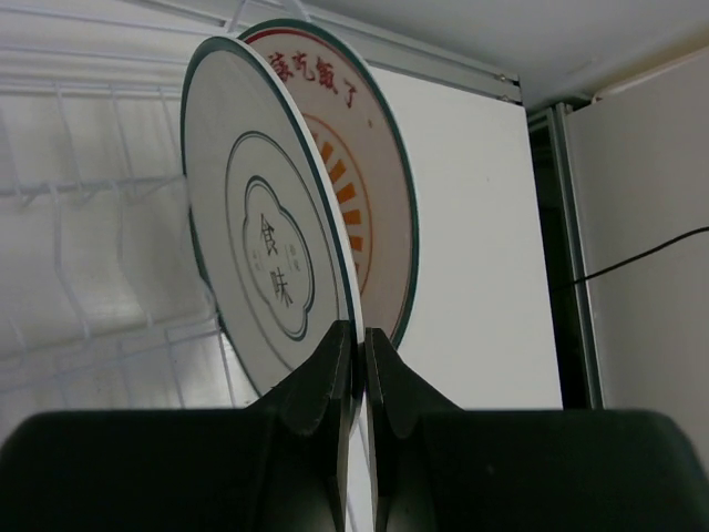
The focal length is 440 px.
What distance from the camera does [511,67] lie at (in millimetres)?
607

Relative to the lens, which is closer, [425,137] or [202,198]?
[202,198]

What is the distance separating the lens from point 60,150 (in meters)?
0.277

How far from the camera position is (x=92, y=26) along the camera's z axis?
0.971 ft

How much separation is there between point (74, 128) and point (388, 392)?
300 mm

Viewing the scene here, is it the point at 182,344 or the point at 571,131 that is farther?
the point at 571,131

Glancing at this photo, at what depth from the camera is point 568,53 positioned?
1.966 feet

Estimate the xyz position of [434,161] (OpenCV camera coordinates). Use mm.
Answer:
(78, -119, 471)

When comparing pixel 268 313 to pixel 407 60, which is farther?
pixel 407 60

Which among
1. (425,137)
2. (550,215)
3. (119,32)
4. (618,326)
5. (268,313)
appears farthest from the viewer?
(550,215)

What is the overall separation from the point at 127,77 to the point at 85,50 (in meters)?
0.028

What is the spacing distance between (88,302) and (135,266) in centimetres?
3.6

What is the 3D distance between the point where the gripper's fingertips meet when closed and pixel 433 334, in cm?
30.5

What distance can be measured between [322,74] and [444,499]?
0.631 ft

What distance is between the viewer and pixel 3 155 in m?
0.260

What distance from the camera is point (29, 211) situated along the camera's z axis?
26.4 centimetres

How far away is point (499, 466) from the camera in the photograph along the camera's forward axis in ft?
0.103

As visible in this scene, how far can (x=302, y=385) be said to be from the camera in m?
0.091

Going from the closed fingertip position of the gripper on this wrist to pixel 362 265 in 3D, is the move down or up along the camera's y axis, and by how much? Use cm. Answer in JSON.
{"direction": "up", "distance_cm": 2.4}

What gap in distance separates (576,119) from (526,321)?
1.378 feet

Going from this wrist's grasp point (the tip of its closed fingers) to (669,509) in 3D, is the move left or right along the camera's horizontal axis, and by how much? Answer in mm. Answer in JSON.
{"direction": "right", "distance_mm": 24}

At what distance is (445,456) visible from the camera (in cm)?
3.8

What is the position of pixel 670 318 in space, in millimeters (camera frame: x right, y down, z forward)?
(460, 70, 643)

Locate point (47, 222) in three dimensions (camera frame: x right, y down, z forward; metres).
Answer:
(-0.197, -0.031, 0.268)

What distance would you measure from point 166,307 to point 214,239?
8.3 cm

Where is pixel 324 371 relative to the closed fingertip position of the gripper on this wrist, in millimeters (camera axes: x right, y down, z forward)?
(-6, 1, -49)

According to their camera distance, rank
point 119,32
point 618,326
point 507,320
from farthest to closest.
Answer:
point 618,326 > point 507,320 > point 119,32
